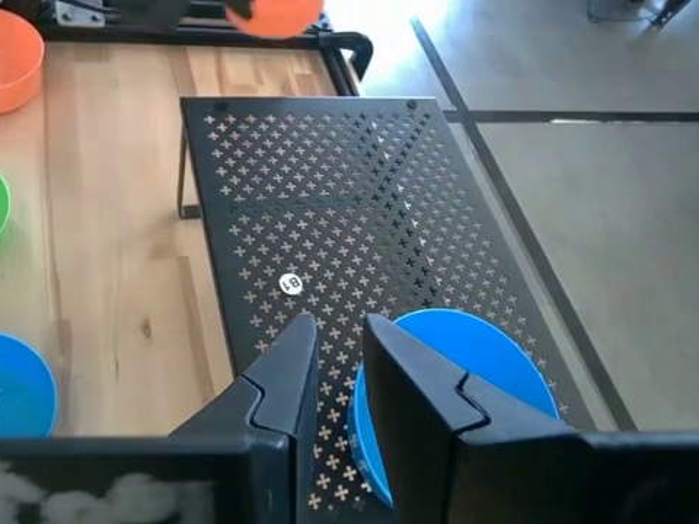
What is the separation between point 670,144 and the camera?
8.979ft

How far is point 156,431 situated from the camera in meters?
0.372

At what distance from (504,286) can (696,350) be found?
2.105 metres

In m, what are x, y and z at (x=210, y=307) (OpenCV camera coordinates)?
(-0.131, 0.043, 0.437)

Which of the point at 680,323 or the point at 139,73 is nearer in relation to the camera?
the point at 139,73

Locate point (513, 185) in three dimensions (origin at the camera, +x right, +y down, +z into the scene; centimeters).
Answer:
(70.5, -33.2, 213.0)

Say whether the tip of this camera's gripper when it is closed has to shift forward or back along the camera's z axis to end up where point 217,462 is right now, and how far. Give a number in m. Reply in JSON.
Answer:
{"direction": "back", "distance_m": 0.076}

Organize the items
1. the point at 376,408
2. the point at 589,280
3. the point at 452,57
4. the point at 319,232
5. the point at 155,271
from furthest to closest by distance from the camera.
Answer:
the point at 452,57, the point at 589,280, the point at 155,271, the point at 319,232, the point at 376,408

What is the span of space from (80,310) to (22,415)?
0.310ft

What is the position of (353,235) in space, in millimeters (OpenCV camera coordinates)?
(2, -19, 340)

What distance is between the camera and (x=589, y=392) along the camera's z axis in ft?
5.653

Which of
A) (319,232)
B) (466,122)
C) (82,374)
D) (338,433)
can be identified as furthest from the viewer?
(466,122)

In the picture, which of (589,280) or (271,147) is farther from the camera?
(589,280)

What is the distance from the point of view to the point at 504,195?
2077 mm

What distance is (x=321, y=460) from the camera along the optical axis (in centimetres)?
26.2

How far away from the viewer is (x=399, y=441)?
0.085m

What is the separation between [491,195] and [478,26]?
122.7cm

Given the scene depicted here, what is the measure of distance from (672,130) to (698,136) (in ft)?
0.613

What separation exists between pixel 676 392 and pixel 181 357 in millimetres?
2034

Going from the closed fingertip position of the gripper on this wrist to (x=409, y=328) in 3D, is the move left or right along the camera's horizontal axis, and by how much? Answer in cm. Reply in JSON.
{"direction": "right", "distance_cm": 3.4}

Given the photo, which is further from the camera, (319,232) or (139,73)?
(139,73)

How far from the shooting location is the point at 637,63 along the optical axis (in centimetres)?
308.3

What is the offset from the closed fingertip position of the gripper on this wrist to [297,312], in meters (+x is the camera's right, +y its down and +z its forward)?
(-0.033, 0.013, 0.189)

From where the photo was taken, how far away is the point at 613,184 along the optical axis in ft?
7.828

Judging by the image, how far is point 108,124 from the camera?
490mm

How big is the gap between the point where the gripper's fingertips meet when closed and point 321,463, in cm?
17.8

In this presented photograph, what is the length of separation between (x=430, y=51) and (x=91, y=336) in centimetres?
240.8
